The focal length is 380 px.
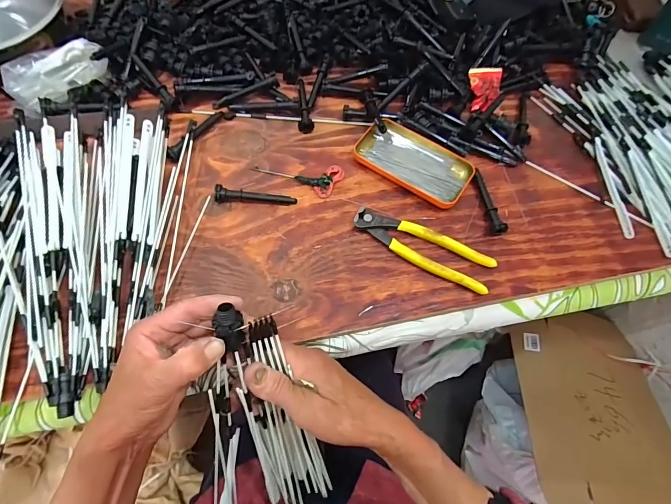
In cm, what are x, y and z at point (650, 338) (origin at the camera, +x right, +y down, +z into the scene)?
(74.3, 20.4, 88.7)

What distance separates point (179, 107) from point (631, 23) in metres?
0.784

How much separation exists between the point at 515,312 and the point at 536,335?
0.477 m

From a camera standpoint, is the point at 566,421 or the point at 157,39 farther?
the point at 566,421

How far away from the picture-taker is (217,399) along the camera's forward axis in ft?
1.036

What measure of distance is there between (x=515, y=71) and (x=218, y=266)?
522 mm

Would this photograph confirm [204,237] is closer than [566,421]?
Yes

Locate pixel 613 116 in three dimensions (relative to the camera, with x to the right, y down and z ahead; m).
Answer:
(0.387, -0.188, 0.523)

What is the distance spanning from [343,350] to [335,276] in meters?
0.081

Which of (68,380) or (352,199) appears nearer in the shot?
(68,380)

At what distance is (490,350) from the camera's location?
40.41 inches

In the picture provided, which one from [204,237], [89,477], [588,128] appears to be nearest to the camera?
[89,477]

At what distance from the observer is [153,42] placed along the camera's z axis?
0.533 meters

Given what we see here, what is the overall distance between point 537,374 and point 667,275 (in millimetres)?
406

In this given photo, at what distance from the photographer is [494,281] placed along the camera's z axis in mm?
427

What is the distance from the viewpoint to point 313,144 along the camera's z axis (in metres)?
0.502

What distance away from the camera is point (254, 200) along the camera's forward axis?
45.8 cm

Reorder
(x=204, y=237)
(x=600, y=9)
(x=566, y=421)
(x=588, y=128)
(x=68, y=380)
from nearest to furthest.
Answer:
(x=68, y=380), (x=204, y=237), (x=588, y=128), (x=600, y=9), (x=566, y=421)

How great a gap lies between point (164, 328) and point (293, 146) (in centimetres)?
29.6

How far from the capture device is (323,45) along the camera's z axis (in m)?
0.558

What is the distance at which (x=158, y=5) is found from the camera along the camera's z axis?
23.48 inches

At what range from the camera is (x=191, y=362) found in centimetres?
26.9

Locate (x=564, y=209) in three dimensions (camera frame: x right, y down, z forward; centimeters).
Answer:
(28.9, -5.4, 47.5)
